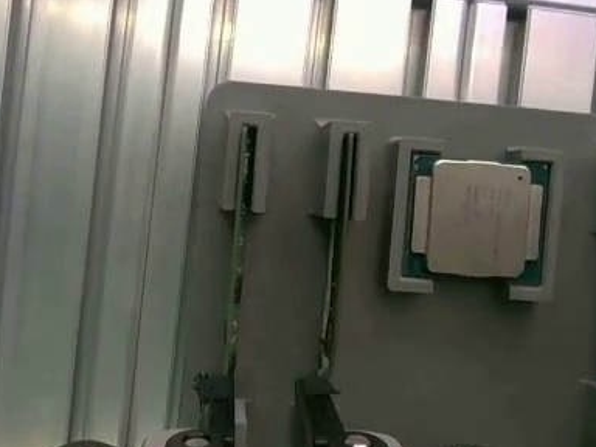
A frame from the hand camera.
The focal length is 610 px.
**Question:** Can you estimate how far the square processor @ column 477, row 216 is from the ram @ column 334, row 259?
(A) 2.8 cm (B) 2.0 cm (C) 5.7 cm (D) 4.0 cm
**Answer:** C

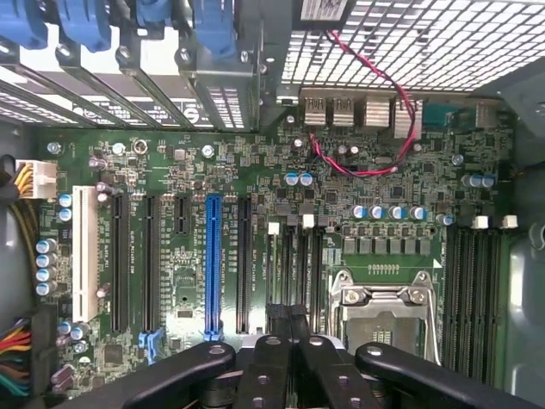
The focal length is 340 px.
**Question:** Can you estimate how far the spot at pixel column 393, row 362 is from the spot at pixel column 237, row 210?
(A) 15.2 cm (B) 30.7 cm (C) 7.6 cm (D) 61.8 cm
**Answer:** A

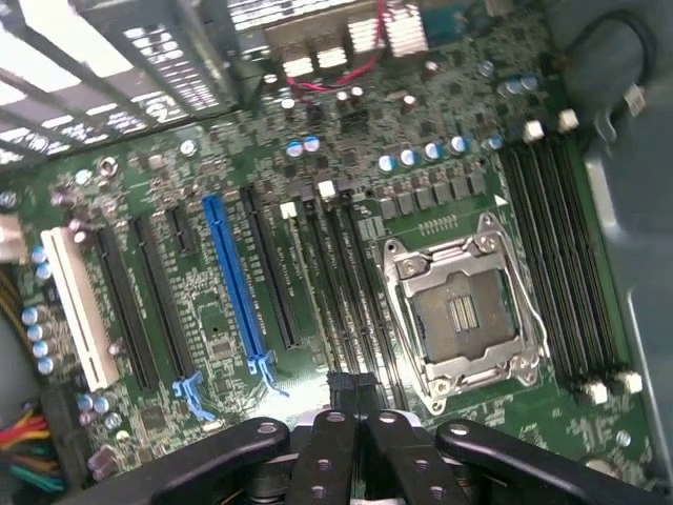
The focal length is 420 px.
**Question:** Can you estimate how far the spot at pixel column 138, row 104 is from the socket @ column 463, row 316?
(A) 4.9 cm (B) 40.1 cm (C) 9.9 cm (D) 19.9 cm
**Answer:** D

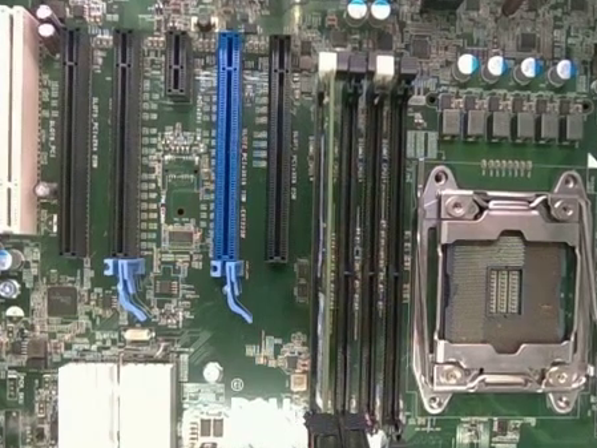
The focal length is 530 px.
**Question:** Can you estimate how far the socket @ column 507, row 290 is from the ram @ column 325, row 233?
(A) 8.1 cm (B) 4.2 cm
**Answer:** A

